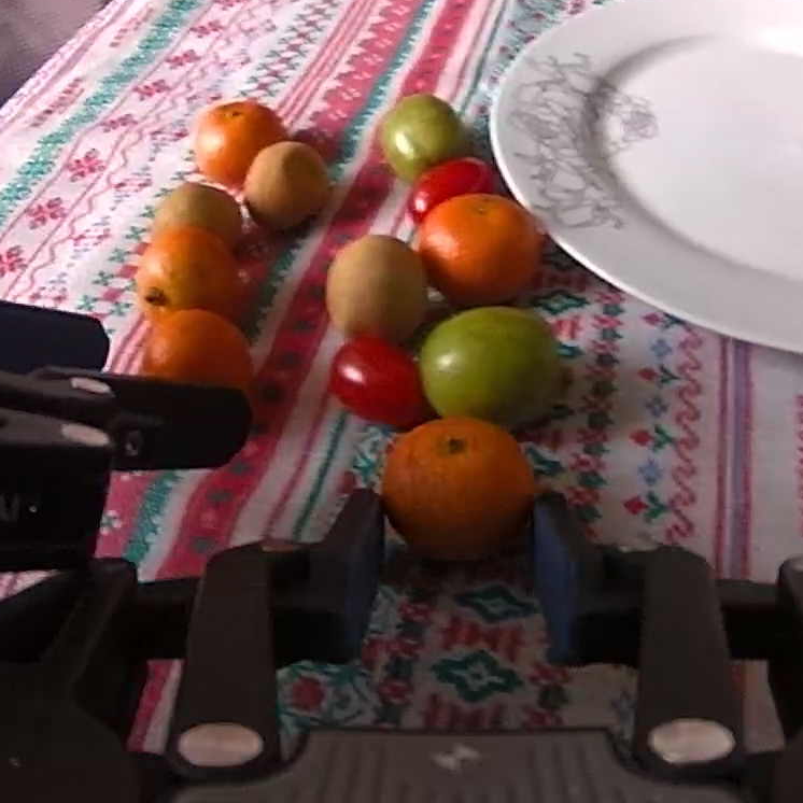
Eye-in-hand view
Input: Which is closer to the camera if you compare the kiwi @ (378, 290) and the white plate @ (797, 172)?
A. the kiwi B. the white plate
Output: A. the kiwi
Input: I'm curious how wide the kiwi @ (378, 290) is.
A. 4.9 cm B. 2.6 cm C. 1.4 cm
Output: B. 2.6 cm
